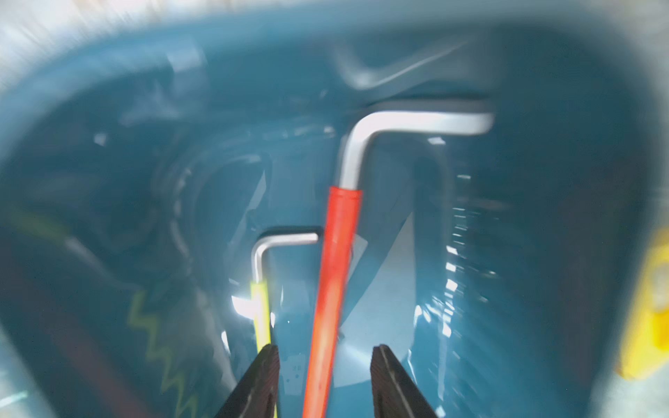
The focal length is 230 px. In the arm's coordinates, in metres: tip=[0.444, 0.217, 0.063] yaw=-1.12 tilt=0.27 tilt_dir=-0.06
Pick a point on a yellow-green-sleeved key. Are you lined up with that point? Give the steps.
Yellow-green-sleeved key: pixel (262, 307)
Spot straight below the gripper: (322, 313)
Gap right in the picture ≈ -0.030 m
Gap up in the picture ≈ 0.000 m
Picture right, in the arm's axes = (cos(yaw), sin(yaw)) = (cos(-1.12), sin(-1.12)) = (0.436, -0.900)
Picture up, in the arm's axes = (-sin(yaw), cos(yaw)) = (0.900, 0.436)
Move = gap right · picture right + gap up · picture up = -0.030 · (0.436, -0.900) + 0.000 · (0.900, 0.436) = (-0.013, 0.027) m
New position = tip + move = (0.444, 0.217) + (-0.013, 0.027) = (0.431, 0.244) m
Length of the move = √((-0.013)² + 0.027²) = 0.030 m
Lined up (within 0.02 m)? 0.030 ≥ 0.02, so no
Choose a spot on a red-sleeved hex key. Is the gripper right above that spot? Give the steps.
Red-sleeved hex key: pixel (335, 276)
Spot straight below the gripper: (322, 313)
Gap right in the picture ≈ 0.007 m
Gap up in the picture ≈ 0.019 m
Picture right, in the arm's axes = (cos(yaw), sin(yaw)) = (cos(-1.12), sin(-1.12)) = (0.436, -0.900)
Picture up, in the arm's axes = (-sin(yaw), cos(yaw)) = (0.900, 0.436)
Move = gap right · picture right + gap up · picture up = 0.007 · (0.436, -0.900) + 0.019 · (0.900, 0.436) = (0.020, 0.002) m
New position = tip + move = (0.444, 0.217) + (0.020, 0.002) = (0.464, 0.219) m
Length of the move = √(0.020² + 0.002²) = 0.02010 m
Lined up (within 0.02 m)? 0.02010 ≥ 0.02, so no
